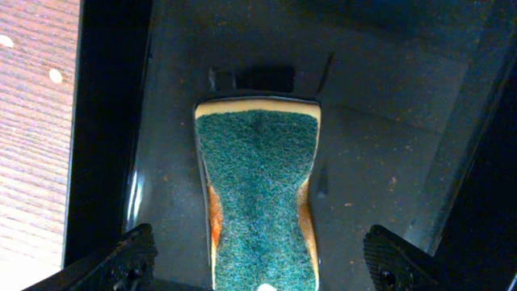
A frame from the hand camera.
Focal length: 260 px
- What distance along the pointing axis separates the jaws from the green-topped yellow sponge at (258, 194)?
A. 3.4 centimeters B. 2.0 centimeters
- B.
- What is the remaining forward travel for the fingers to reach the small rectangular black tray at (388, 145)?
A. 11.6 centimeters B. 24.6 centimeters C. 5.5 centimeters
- C.
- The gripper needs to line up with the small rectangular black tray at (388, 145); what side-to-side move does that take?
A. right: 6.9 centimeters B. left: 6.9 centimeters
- A.
